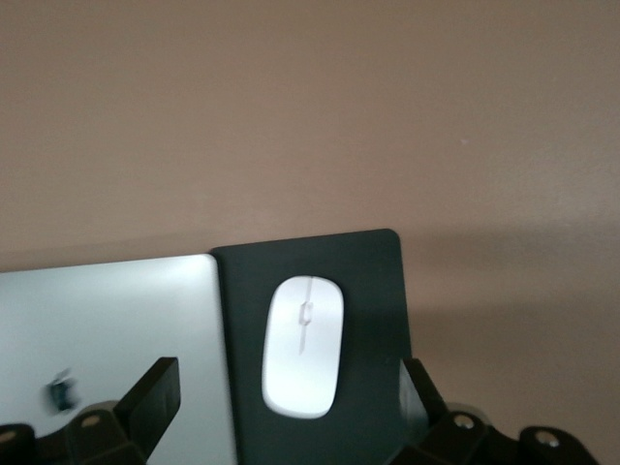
Please tell me the depth of the spot at (115,306) as seen from the camera. Roughly is fine. 314 mm
How far back from the lens is the mouse at (304,346)? Roughly is fine. 300 mm
Is distance camera to the laptop lid at (107,329) smaller than 130 mm? Yes or no? no
Let me know the depth of the spot at (144,69). Roughly is fine. 323 mm
Quick one: depth of the spot at (462,278)? Roughly is fine. 296 mm
